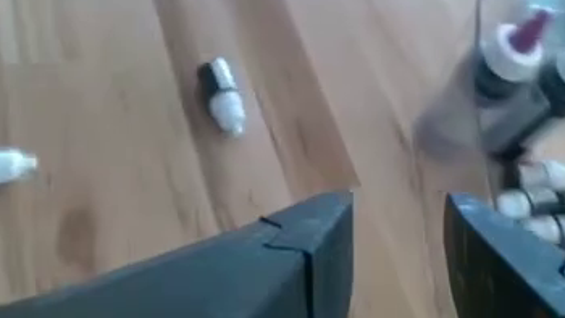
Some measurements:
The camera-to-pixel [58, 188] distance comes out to 28.5 cm.
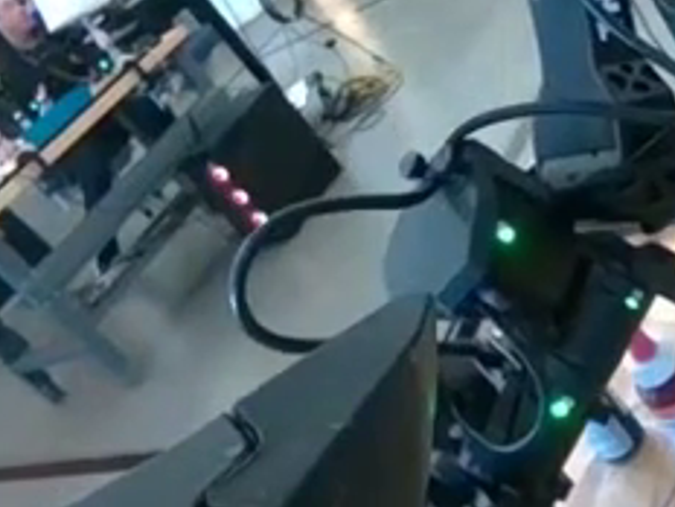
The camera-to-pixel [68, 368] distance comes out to 415.1 cm.
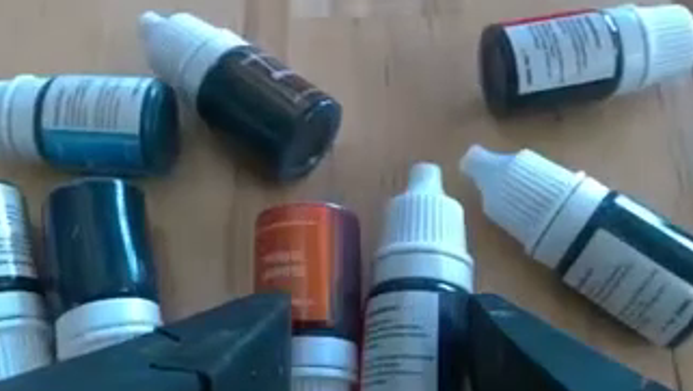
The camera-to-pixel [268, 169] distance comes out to 13.8 cm.
